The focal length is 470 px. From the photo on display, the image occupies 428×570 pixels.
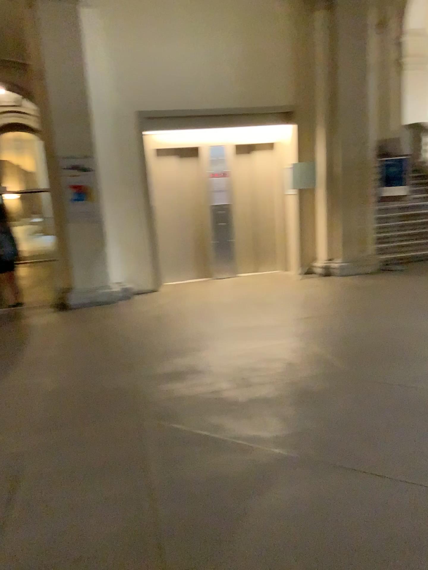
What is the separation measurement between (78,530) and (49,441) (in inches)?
36.4

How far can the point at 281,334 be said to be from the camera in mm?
4891

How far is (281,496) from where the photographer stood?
2.37 meters

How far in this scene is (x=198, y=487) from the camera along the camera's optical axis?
2479 millimetres

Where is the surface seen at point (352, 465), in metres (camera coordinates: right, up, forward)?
(0.76, -1.02, 2.58)

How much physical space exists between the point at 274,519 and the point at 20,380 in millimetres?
2676

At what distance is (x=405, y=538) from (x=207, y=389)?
1.87 m

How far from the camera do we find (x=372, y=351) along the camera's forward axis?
4188 millimetres

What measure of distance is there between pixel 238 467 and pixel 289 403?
2.77 ft

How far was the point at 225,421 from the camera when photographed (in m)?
3.17

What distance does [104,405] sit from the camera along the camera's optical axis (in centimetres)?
351

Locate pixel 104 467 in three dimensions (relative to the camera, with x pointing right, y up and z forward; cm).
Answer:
(-62, -108, 271)

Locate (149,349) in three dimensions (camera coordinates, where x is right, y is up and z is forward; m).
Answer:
(-0.63, -0.70, 4.68)

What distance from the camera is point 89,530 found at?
2.23 metres

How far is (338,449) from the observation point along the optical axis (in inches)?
107

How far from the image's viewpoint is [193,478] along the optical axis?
2.56 m
